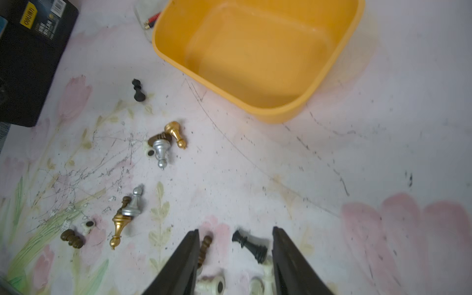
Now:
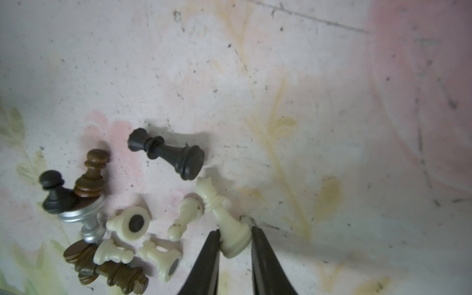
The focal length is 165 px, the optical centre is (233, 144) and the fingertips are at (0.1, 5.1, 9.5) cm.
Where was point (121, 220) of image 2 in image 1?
[214, 284]
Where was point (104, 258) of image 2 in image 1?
out of view
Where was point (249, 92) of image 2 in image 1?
[291, 227]
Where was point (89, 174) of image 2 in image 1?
[202, 249]
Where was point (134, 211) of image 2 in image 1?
[220, 279]
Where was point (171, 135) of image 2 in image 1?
[250, 236]
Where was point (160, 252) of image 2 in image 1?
out of view
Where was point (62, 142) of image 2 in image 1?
[186, 226]
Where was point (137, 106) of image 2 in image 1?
[235, 219]
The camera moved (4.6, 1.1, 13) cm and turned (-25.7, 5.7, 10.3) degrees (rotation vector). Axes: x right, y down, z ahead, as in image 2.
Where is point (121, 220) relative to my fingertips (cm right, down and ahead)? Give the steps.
In image 1: (214, 284)
Lens distortion: small
With the camera's turn undone = (214, 284) rotated by (25.7, -5.7, -10.3) degrees = (217, 190)
Parallax in x = 217 − 121 = 96 px
Pixels from centre = 217 − 233 = -16 px
Depth = (focal length × move right − pixels from centre × move ahead) ÷ parallax = (165 × 4.6 − (-16) × 13) ÷ 96 = (759 − (-208)) ÷ 96 = 967 ÷ 96 = 10.1 cm
Right of the camera ≈ -6.8 cm
Down from the camera ≈ 4.4 cm
Offset = (right, down, depth) − fingertips = (-6.8, 4.4, 10.1) − (0.1, 5.1, 9.5) = (-6.9, -0.7, 0.6) cm
Between the fingers? no
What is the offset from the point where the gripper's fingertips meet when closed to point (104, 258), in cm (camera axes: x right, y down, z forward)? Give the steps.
In image 1: out of view, so can't triangulate
Estimated depth ≈ 12.2 cm
Right of the camera ≈ -9.6 cm
Down from the camera ≈ 7.9 cm
Offset = (right, down, depth) − fingertips = (-9.6, 7.9, 12.2) − (0.1, 5.1, 9.5) = (-9.7, 2.8, 2.7) cm
Between the fingers? no
